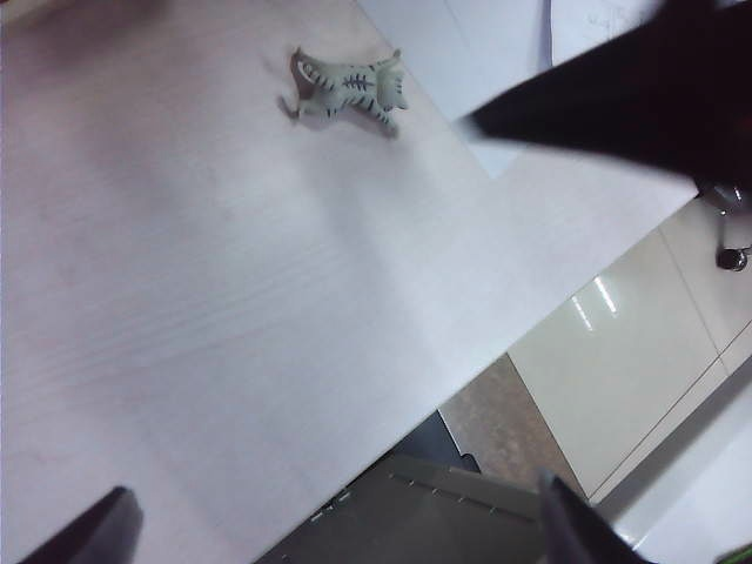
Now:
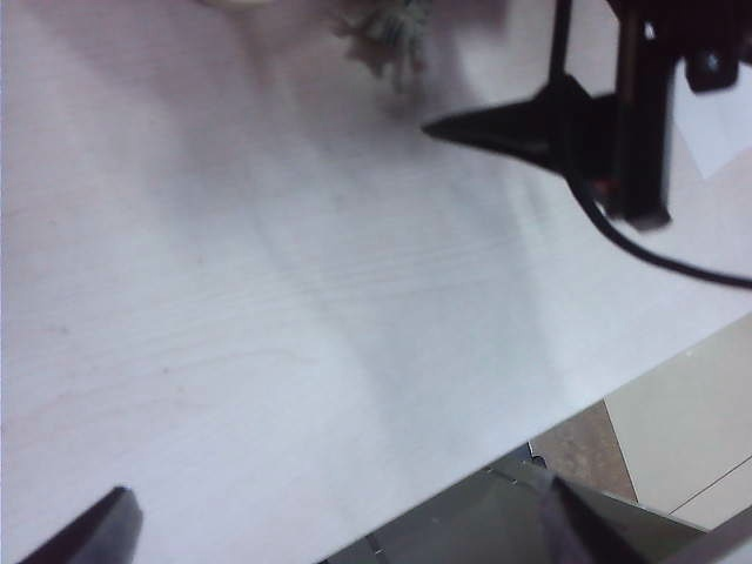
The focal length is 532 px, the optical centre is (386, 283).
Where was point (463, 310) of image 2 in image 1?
[246, 365]
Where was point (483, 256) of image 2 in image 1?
[260, 303]
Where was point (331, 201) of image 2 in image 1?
[57, 278]
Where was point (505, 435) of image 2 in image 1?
[319, 486]
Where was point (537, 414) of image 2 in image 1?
[352, 455]
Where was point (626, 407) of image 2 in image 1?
[546, 385]
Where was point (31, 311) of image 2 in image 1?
out of view
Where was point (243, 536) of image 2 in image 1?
out of view
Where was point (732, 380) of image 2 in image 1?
[640, 339]
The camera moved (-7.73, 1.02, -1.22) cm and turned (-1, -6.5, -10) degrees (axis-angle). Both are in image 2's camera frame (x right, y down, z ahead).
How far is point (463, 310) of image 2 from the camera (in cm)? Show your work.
Same point in image 1: (246, 365)
Lens distortion: small
With the camera's turn undone = (246, 365) rotated by (1, 6.5, 10) degrees = (298, 334)
Shift in x = 298 − 463 = -165 px
Pixels from centre = 298 − 386 = -88 px
Depth = (focal length × move right − pixels from centre × move ahead) ÷ shift = (532 × (-7.73) − (-88) × (-1.22)) ÷ (-165) = (-4112.36 − 107.36) ÷ (-165) = -4219.72 ÷ (-165) = 25.6 cm
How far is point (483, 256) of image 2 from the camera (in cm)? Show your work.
Same point in image 1: (260, 303)
Lens distortion: small
With the camera's turn undone = (260, 303) rotated by (1, 6.5, 10) degrees = (321, 277)
Shift in x = 321 − 483 = -162 px
Pixels from centre = 321 − 386 = -65 px
Depth = (focal length × move right − pixels from centre × move ahead) ÷ shift = (532 × (-7.73) − (-65) × (-1.22)) ÷ (-162) = (-4112.36 − 79.3) ÷ (-162) = -4191.66 ÷ (-162) = 25.9 cm
